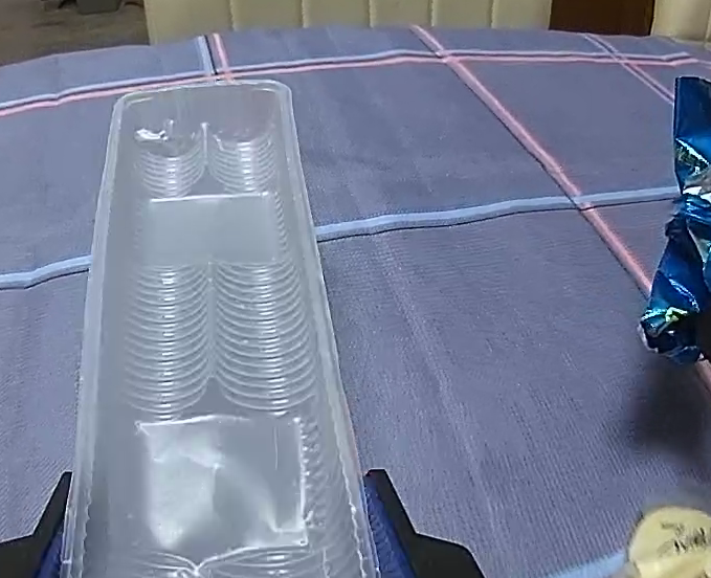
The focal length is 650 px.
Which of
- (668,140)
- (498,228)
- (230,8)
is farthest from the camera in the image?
(230,8)

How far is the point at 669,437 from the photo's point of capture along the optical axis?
8.00 inches

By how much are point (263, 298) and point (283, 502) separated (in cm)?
5.5

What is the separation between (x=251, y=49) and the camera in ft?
1.336

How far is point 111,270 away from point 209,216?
0.033 metres

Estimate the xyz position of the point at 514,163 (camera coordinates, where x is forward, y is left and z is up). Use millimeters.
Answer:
(321, -83, 64)

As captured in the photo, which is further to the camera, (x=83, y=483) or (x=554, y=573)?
(x=554, y=573)

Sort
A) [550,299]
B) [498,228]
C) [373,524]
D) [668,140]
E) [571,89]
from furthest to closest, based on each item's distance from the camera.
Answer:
[571,89] > [668,140] > [498,228] > [550,299] > [373,524]

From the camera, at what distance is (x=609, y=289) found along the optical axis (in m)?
0.256

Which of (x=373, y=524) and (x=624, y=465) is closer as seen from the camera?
(x=373, y=524)

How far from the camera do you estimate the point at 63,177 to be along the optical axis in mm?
289

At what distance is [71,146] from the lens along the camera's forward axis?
0.310 meters

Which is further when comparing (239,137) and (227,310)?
(239,137)

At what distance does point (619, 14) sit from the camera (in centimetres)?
196.0

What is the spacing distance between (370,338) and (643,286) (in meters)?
0.127

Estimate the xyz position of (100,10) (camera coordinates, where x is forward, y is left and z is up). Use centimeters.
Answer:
(273.2, 116.0, 136.7)

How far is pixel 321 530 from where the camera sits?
122 mm

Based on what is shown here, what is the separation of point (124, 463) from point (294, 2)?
20.11 inches

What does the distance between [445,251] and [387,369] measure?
0.069 metres

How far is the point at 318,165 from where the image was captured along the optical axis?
0.303 m

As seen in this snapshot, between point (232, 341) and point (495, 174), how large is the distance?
201mm

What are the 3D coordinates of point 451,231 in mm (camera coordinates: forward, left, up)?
(273, -41, 24)

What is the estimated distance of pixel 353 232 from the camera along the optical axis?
268mm
